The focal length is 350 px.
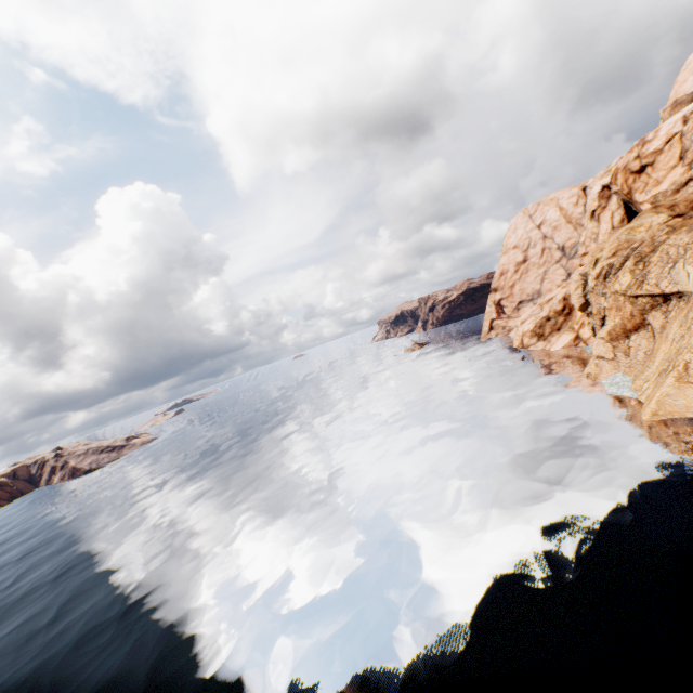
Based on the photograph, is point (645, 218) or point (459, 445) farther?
point (645, 218)

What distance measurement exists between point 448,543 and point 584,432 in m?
16.2

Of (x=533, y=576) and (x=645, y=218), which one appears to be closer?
(x=533, y=576)

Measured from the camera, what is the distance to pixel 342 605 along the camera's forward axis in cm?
2083

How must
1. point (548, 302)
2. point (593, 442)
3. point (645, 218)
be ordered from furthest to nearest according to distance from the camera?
1. point (548, 302)
2. point (645, 218)
3. point (593, 442)

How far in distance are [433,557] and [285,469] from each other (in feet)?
96.2

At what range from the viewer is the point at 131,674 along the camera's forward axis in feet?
71.1

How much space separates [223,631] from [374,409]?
1615 inches

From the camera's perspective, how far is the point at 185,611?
84.3 feet

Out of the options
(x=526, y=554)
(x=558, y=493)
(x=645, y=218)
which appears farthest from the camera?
(x=645, y=218)

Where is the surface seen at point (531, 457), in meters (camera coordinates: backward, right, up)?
(-28.81, 15.35, -9.23)

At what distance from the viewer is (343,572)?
2364 cm

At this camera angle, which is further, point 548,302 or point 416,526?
point 548,302

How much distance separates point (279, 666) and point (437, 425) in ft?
97.7

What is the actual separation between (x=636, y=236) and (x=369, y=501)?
41.3 m

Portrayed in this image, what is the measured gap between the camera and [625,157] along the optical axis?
50562 millimetres

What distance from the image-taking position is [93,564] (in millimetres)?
39969

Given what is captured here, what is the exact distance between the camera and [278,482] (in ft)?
144

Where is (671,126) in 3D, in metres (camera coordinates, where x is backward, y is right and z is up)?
(-45.78, 42.99, 29.11)

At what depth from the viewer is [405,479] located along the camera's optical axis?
108 ft

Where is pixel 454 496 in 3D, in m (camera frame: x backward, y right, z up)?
(-27.48, 8.55, -11.90)

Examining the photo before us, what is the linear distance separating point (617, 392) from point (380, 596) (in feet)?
98.3

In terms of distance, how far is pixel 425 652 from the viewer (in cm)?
1633
